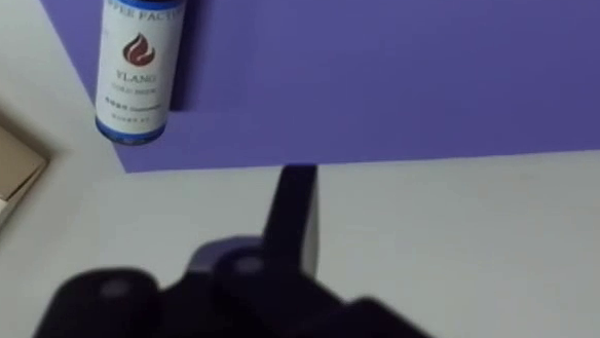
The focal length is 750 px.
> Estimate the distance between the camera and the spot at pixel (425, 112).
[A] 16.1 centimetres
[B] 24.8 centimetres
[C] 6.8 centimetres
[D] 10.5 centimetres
[B] 24.8 centimetres
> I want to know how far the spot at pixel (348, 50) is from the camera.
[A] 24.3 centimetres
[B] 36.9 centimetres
[A] 24.3 centimetres
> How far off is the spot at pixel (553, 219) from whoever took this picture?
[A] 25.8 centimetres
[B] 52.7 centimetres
[A] 25.8 centimetres
